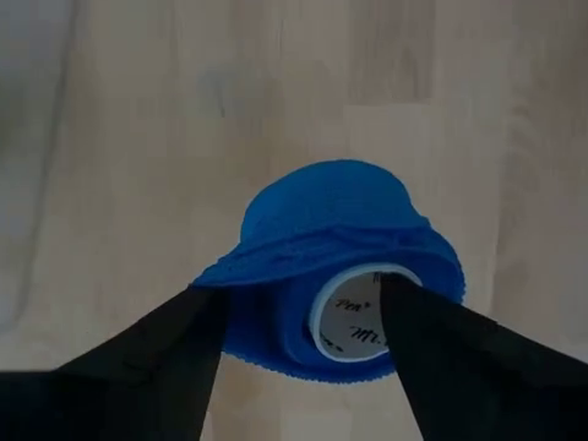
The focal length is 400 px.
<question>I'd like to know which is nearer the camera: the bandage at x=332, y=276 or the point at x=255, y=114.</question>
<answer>bandage at x=332, y=276</answer>
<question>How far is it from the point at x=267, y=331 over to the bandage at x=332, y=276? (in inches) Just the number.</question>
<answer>0.9</answer>
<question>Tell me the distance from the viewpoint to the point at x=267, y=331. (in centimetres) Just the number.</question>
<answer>10.0</answer>
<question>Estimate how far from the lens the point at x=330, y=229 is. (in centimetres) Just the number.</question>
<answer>9.4</answer>
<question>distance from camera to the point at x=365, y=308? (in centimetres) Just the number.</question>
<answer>10.3</answer>
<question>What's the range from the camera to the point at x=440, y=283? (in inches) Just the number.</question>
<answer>4.2</answer>
